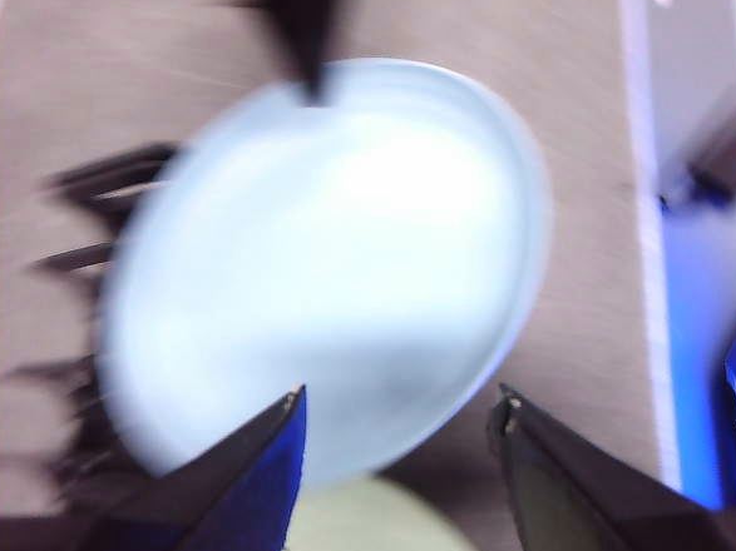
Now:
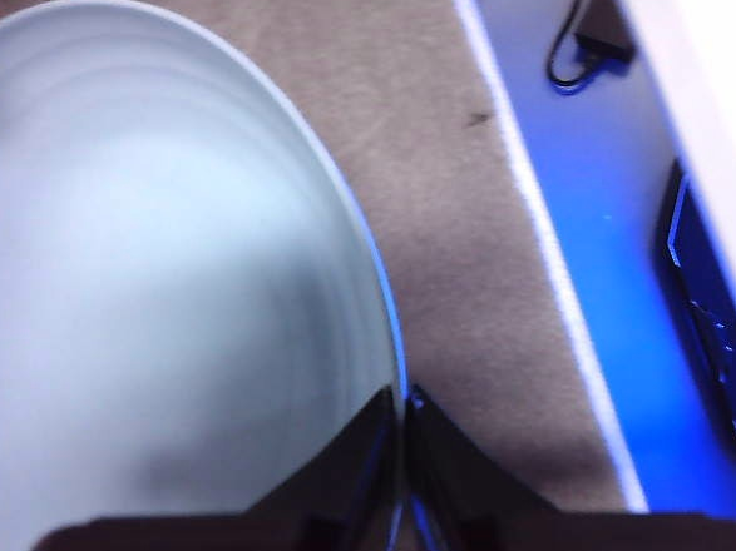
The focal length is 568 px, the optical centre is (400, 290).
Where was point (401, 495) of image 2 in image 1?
on the gripper
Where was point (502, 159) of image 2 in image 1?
[635, 217]
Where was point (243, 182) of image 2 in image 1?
[466, 180]
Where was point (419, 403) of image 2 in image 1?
on the gripper
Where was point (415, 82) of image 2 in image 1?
[582, 151]
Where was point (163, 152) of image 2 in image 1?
[417, 149]
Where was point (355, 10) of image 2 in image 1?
[549, 93]
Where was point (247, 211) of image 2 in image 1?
[462, 199]
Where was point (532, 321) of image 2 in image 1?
[631, 336]
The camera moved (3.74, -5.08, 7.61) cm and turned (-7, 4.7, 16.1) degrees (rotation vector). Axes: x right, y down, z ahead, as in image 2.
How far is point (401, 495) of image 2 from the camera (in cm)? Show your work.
Same point in image 1: it moves with the camera, so can't triangulate
Depth ≈ 13.3 cm
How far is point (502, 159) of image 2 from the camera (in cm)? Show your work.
Same point in image 1: (635, 217)
Lens distortion: small
Without the rotation = (635, 217) rotated by (7, -4.7, -16.1) degrees = (550, 92)
Shift in y = 92 - 159 = -67 px
Pixels from centre = 92 - 290 = -198 px
Depth = (focal length * move down - pixels from centre * move ahead) / shift = (568 * (-5.08) - (-198) * 7.61) / (-67) = (-2885.44 - (-1506.78)) / (-67) = -1378.66 / (-67) = 20.6 cm
